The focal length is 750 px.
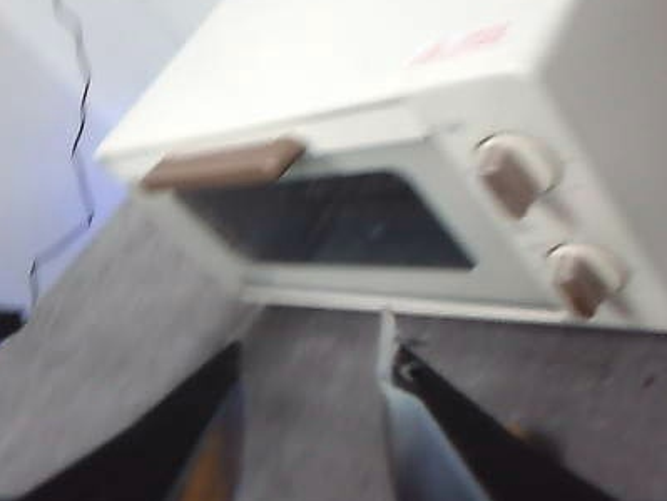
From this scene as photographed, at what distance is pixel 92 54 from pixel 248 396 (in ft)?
3.09

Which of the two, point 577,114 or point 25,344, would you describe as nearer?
point 577,114

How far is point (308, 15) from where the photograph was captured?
468mm

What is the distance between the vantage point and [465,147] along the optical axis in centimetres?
33.6

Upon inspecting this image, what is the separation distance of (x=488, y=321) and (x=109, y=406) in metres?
0.38

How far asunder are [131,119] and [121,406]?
280mm

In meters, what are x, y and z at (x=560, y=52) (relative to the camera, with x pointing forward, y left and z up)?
(0.296, -0.090, 0.078)

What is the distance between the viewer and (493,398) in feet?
1.49

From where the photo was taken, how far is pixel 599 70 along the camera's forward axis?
31.7 centimetres

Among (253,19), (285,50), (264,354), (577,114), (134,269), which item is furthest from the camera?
(134,269)

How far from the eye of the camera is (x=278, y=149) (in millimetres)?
393

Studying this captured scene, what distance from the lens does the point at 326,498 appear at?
0.48 m

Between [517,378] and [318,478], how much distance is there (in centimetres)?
14.3

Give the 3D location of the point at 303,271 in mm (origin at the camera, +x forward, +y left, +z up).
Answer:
(547, 22, -15)

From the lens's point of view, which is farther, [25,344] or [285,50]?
[25,344]

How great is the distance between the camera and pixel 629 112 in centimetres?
33.5

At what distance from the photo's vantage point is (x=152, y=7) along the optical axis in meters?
1.17

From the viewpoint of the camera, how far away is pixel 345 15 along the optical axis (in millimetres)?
430

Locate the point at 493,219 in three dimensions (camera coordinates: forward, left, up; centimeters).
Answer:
(37.2, -7.9, 1.5)

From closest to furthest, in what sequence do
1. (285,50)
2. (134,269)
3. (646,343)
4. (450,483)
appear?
(450,483) → (646,343) → (285,50) → (134,269)

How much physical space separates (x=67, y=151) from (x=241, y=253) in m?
0.93

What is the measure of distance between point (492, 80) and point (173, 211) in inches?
12.75

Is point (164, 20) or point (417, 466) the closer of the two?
point (417, 466)
